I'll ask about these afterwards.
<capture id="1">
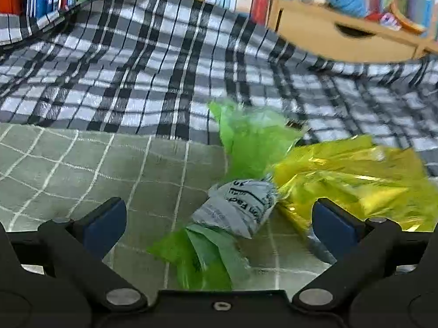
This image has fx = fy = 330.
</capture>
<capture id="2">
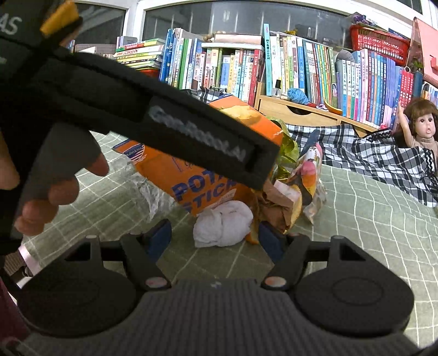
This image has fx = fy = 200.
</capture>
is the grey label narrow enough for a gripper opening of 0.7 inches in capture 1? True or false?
false
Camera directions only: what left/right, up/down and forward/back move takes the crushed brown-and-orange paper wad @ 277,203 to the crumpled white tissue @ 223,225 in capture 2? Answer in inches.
left by 1.7 inches / down by 0.6 inches / back by 0.3 inches
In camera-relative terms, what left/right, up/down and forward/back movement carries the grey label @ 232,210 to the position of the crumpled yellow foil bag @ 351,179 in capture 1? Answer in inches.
right by 2.9 inches / up by 0.3 inches / forward by 1.2 inches
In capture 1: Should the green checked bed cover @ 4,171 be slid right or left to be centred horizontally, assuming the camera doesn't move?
right
